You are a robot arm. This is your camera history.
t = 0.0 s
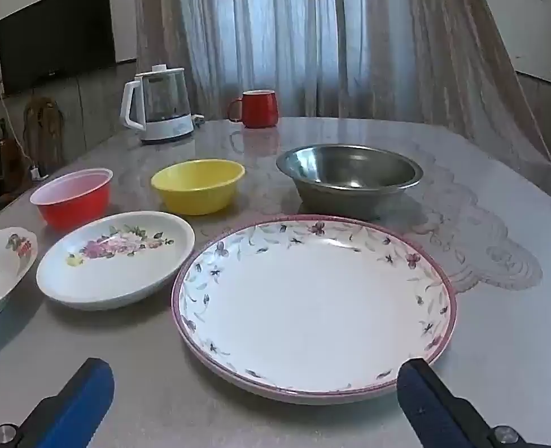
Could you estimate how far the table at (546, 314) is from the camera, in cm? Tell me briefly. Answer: Its depth is about 23.5 cm.
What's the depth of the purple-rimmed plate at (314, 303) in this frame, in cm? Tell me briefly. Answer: It's roughly 25.7 cm from the lens.
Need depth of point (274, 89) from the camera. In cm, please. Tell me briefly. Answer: I'd say 187.6 cm.
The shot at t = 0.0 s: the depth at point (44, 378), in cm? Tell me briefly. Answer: Roughly 18.8 cm.
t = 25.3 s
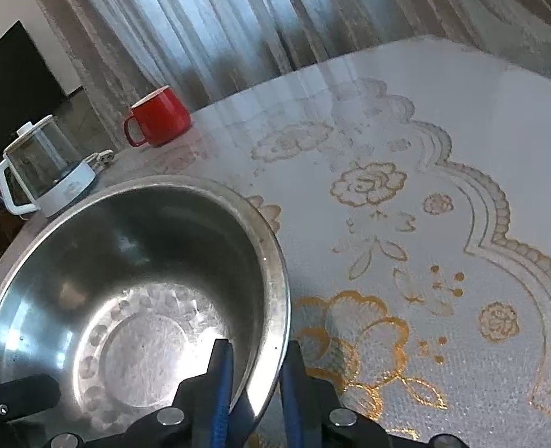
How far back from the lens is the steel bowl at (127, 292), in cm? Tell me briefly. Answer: 19.9 cm from the camera.
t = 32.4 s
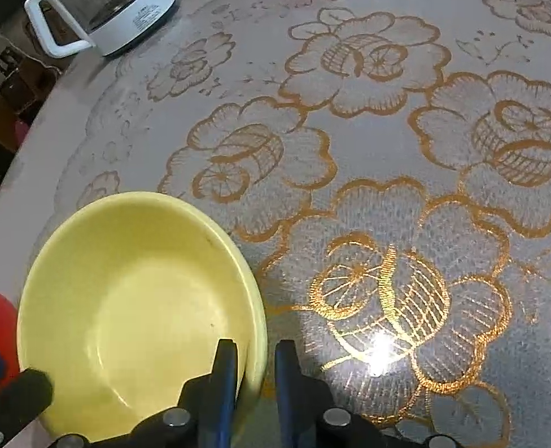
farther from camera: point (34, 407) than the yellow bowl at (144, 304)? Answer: No.
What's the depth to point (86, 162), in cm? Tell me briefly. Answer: Looks like 28.5 cm.
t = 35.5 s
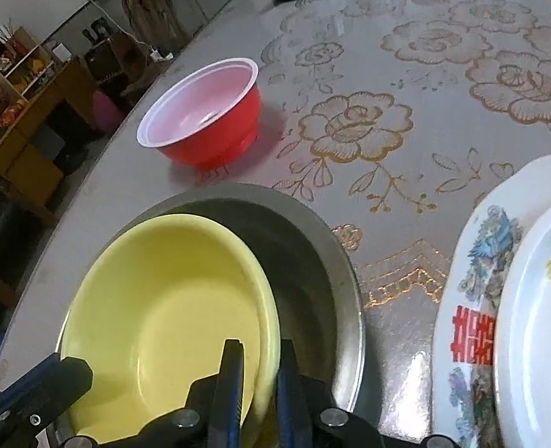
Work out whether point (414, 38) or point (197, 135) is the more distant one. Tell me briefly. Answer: It would be point (414, 38).
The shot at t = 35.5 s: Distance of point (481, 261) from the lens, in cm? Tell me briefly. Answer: Somewhere near 11.8 cm.
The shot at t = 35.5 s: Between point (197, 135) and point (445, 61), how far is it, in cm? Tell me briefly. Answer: approx 22.9 cm
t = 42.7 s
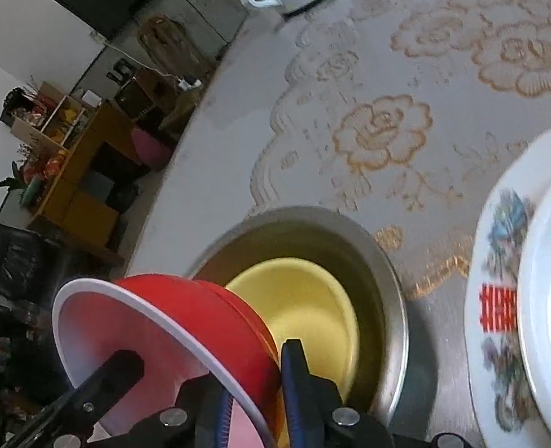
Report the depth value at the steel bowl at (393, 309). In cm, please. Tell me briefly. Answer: The camera is 13.5 cm from the steel bowl at (393, 309).
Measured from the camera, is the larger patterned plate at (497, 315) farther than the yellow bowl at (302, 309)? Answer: No.
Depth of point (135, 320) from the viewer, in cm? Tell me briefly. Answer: Roughly 14.3 cm from the viewpoint.
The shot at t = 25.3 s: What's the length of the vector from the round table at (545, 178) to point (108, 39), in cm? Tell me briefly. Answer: Approximately 190.8 cm.
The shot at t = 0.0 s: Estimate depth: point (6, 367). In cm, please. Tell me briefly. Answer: The depth is 19.0 cm.
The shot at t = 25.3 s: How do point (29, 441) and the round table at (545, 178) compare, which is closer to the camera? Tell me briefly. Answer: Looks like point (29, 441).
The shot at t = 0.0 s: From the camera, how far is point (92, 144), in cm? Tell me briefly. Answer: That's 211.0 cm.
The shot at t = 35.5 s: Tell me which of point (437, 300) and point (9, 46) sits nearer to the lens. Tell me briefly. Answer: That's point (437, 300).
